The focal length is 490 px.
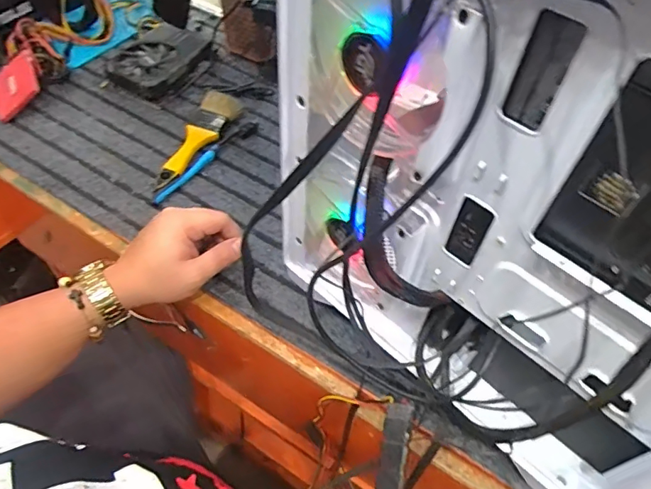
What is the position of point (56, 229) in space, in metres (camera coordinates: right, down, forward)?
(-0.454, -0.026, 0.828)

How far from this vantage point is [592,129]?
234 millimetres

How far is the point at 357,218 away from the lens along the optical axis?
0.371 m

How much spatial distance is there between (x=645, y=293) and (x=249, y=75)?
0.655 meters

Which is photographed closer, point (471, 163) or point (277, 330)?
point (471, 163)

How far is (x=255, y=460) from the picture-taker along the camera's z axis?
0.990m

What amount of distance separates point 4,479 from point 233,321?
242mm

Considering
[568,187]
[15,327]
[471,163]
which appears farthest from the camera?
[15,327]

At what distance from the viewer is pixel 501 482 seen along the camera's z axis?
43.0cm

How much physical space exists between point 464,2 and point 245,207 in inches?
16.60

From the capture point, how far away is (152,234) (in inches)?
19.19

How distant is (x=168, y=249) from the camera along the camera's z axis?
0.477 meters

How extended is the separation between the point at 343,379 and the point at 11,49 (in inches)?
28.04

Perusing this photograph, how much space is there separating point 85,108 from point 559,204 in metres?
0.677

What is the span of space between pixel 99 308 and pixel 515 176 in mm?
398

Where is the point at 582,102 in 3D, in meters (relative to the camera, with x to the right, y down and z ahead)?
(0.124, -0.068, 0.231)

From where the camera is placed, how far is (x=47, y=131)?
677 millimetres

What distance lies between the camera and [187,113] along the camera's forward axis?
2.368 feet

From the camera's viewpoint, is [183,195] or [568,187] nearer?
[568,187]

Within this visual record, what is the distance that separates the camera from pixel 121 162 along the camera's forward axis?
0.649 m

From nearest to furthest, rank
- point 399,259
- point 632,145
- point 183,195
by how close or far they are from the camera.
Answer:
1. point 632,145
2. point 399,259
3. point 183,195

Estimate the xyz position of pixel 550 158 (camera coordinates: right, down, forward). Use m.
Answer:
(0.121, -0.047, 0.260)
